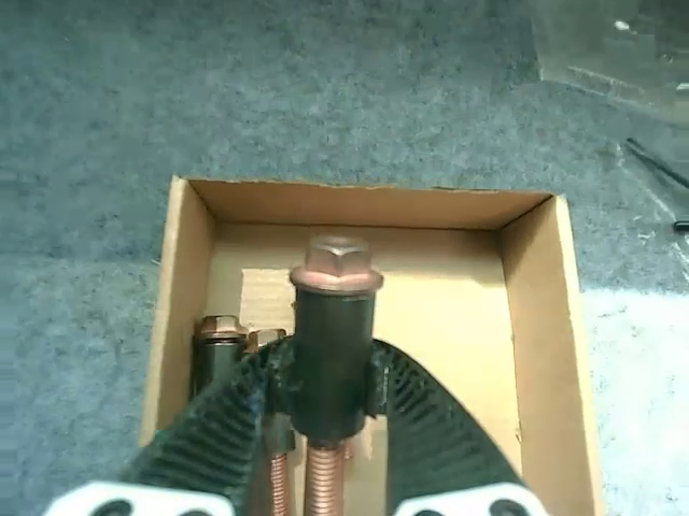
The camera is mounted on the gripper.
the spot at (445,348) range from camera ... 8.8in.
the spot at (59,52) camera depth ... 9.4in.
the spot at (375,425) observed depth ... 8.3in.
the spot at (43,216) camera distance ... 8.5in.
camera range to the spot at (535,209) ... 8.2in.
